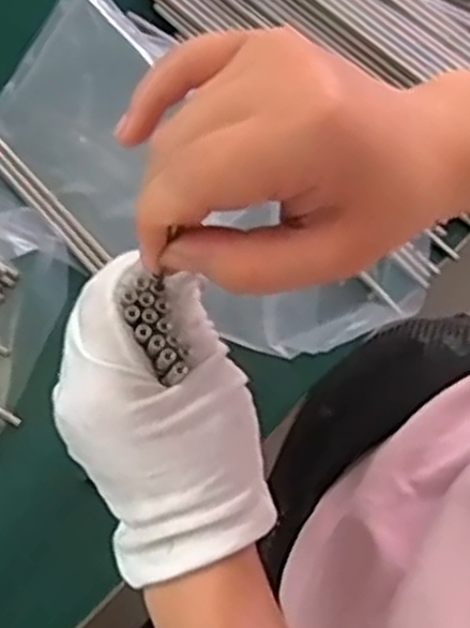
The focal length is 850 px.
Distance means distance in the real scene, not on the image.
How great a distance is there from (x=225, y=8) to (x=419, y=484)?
37.1 cm

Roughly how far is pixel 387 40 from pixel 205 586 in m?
0.438

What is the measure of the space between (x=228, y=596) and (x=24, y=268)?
30.3cm

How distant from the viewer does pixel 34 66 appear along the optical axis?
57.8 cm

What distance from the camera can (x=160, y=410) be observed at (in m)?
0.296

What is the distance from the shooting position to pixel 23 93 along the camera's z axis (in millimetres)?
577

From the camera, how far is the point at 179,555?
12.12 inches

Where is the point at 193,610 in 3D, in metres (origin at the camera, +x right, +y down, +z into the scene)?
(-0.015, 0.104, 0.302)

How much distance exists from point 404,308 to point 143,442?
0.310 m

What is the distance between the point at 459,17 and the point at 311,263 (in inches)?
16.97

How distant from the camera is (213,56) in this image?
276mm

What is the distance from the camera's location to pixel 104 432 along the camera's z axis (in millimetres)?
298

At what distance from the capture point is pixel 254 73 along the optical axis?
254 mm

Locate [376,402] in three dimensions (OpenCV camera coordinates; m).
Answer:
(0.080, 0.050, 0.503)

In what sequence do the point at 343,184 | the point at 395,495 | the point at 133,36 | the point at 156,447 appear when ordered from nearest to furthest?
the point at 343,184
the point at 156,447
the point at 395,495
the point at 133,36

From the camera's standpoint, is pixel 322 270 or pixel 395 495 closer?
pixel 322 270

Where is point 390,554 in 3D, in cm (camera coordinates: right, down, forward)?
(6.7, 10.6, 39.0)

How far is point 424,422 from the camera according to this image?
426 mm

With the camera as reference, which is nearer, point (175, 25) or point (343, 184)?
point (343, 184)

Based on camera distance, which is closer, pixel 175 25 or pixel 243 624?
pixel 243 624

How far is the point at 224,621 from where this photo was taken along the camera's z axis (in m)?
0.299

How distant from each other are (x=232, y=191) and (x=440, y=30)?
432mm

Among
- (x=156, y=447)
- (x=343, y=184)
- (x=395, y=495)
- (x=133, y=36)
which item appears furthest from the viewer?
(x=133, y=36)
